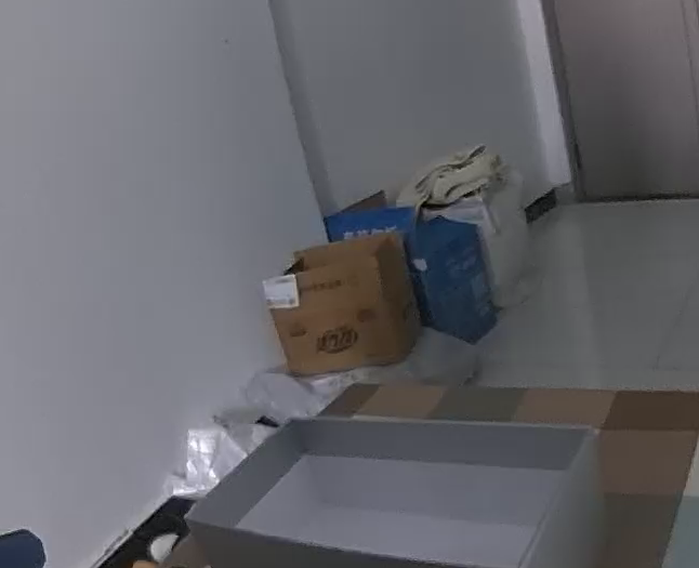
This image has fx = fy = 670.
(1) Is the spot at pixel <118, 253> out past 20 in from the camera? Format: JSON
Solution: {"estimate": true}
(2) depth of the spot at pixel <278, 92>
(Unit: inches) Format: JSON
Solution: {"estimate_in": 58.6}
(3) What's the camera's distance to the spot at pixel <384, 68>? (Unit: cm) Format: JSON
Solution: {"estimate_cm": 182.7}
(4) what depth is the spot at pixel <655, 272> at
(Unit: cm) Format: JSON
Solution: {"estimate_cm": 172.8}
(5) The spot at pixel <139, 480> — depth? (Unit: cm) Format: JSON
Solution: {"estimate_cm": 117.3}
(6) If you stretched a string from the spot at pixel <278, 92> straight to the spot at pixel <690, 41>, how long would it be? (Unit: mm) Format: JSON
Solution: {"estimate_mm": 1613}
